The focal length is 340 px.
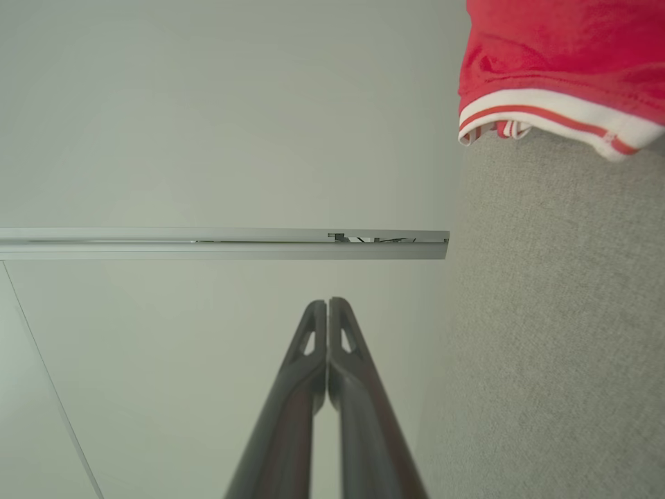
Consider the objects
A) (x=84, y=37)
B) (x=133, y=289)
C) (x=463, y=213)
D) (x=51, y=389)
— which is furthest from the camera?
(x=51, y=389)

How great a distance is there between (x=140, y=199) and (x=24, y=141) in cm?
24.3

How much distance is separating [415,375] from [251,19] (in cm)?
84.5

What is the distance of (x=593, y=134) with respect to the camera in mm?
142

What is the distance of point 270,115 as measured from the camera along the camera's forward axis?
657mm

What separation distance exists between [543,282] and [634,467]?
0.10 m

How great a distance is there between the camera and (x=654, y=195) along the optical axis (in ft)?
0.47

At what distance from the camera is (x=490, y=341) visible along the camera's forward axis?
0.891 ft

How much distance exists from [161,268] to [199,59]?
438 millimetres

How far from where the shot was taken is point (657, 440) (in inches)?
5.18

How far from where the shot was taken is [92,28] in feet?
1.96

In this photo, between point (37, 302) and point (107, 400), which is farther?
point (107, 400)

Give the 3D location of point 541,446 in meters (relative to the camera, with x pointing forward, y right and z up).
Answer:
(0.199, 0.127, -0.120)

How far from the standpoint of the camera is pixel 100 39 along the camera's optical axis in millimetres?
604

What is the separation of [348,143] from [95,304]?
2.303 feet

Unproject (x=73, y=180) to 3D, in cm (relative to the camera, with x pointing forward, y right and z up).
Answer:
(68.9, -53.5, 14.3)

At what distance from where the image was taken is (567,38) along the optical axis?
5.69 inches

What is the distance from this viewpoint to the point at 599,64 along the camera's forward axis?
0.14 metres

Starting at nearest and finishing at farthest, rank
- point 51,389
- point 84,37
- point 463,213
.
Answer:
point 463,213 → point 84,37 → point 51,389

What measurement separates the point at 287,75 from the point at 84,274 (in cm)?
63.6

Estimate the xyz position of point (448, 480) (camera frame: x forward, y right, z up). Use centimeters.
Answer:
(34.4, 12.3, -24.5)

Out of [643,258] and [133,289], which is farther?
[133,289]

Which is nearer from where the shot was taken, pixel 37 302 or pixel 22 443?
pixel 37 302
